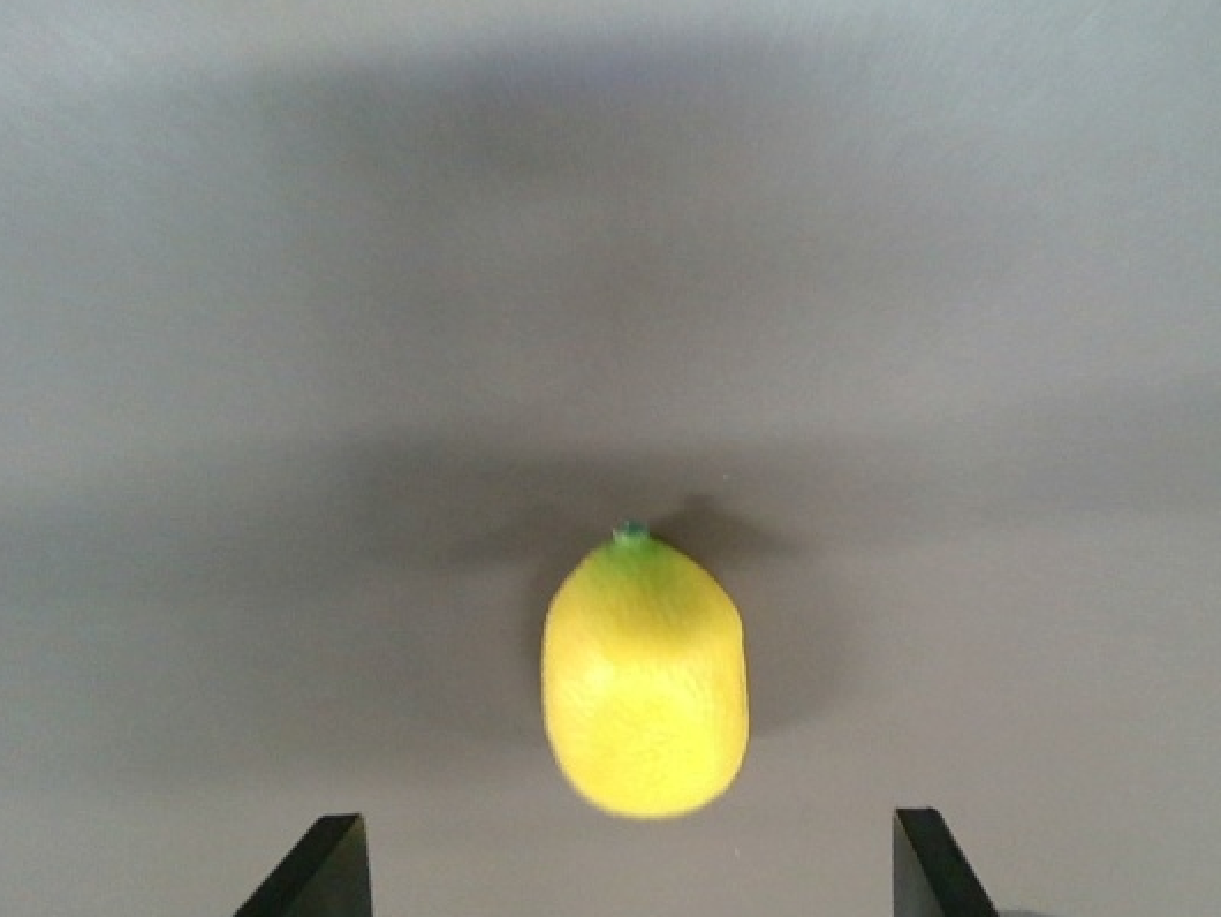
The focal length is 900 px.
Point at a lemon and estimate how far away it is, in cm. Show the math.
Location: (643, 632)
Edges: (645, 531), (645, 816)
Size in the image = 816 − 531 = 285 px
Actual size ≈ 8.2 cm
Depth = focal length × actual size ÷ size in the image = 900 × 8.2 ÷ 285 = 25.9 cm
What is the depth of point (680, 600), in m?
0.247
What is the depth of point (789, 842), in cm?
33.9
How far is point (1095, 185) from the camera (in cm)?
22.6
